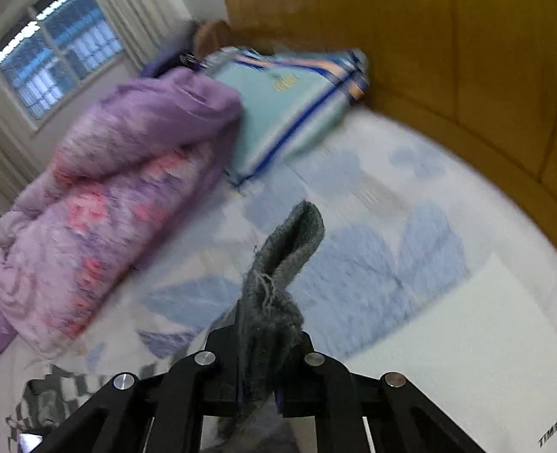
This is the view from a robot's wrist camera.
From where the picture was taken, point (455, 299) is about 185 millimeters away.
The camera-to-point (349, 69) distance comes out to 479 millimeters.
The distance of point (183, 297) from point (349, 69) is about 557 millimeters.
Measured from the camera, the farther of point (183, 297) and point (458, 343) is point (183, 297).
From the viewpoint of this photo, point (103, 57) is 1904 millimeters away.
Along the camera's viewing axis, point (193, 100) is 400 millimeters out.
